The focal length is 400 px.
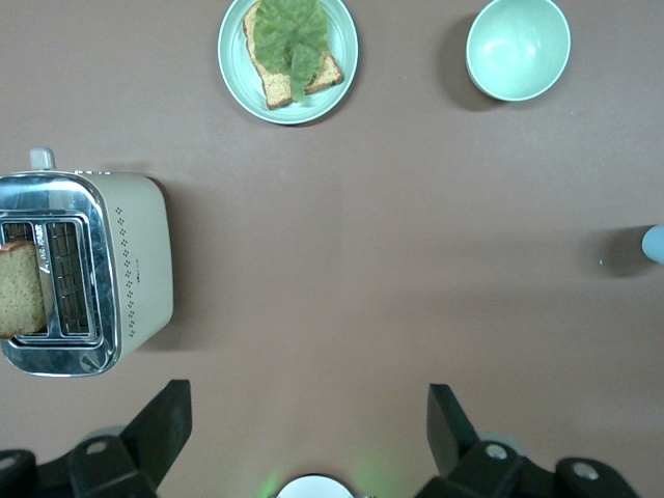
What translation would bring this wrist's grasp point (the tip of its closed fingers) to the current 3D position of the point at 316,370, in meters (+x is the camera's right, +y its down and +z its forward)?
(-0.020, 0.134, 0.508)

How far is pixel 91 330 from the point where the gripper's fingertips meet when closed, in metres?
0.43

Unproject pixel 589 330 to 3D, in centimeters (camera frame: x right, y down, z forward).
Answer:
(41.3, 12.5, 64.7)

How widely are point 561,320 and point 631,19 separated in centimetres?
44.9

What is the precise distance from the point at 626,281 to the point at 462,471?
68.2 cm

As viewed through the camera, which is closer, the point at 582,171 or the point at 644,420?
the point at 582,171

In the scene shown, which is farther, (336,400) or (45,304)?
(336,400)

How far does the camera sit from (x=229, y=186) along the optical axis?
0.62 m

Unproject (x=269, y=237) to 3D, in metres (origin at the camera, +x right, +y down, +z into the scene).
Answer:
(-0.104, -0.026, 0.636)

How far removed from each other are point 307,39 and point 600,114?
1.446 ft

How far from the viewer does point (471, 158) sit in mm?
605

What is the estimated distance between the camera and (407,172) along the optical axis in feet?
2.01

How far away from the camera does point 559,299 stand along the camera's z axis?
639 mm

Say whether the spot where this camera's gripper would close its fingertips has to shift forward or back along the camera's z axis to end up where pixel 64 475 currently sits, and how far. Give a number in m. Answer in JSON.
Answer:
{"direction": "back", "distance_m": 0.064}

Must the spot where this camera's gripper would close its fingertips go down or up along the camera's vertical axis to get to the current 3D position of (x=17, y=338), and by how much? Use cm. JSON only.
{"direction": "down", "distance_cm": 4.2}

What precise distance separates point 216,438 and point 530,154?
2.288 feet

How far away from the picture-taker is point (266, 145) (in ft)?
2.01

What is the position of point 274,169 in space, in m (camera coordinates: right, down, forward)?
(-0.093, -0.129, 0.617)

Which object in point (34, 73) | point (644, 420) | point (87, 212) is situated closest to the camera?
point (87, 212)

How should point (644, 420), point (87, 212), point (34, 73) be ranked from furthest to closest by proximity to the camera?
point (644, 420) → point (34, 73) → point (87, 212)

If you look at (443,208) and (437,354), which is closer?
(443,208)

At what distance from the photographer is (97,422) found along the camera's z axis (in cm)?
70.0

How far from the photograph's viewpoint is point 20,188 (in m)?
0.46

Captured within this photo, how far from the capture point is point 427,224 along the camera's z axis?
62.5 centimetres

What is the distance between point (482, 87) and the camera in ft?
1.80

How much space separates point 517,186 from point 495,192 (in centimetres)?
3.4

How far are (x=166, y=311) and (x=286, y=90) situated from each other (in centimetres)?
37.6
